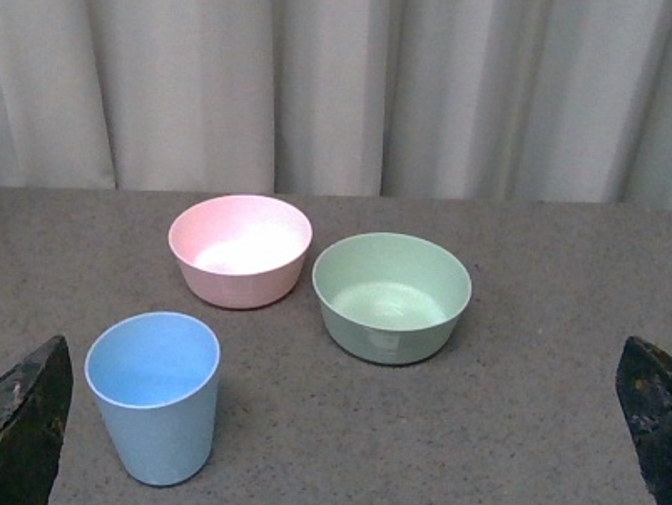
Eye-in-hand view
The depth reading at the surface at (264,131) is 68.1 cm.
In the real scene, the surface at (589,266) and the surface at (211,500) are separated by 40.3 cm, point to point.
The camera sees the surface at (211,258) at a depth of 60.2 cm.
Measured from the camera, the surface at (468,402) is 48.1 cm away.
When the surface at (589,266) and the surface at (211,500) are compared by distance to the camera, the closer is the surface at (211,500).
